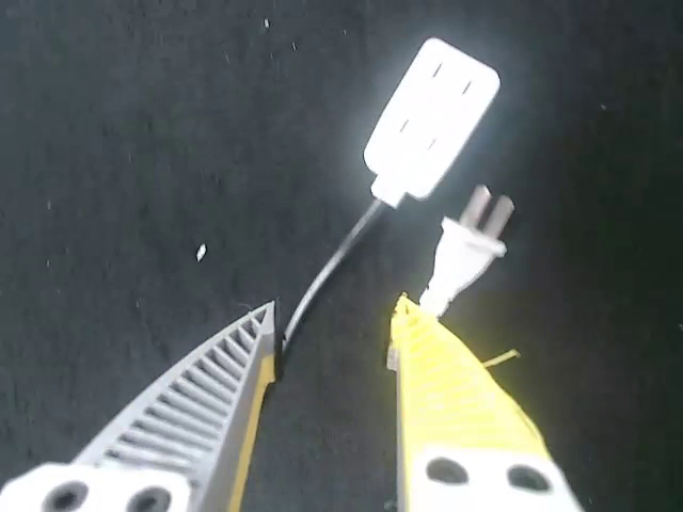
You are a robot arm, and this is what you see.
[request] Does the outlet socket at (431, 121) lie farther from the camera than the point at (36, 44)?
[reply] no
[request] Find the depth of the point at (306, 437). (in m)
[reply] about 0.189 m
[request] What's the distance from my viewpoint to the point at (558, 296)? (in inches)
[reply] about 6.8 in
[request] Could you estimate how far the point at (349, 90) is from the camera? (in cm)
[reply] about 18.6 cm
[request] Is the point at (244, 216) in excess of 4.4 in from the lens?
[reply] yes
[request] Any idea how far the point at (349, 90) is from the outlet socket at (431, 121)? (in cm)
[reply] about 3.9 cm
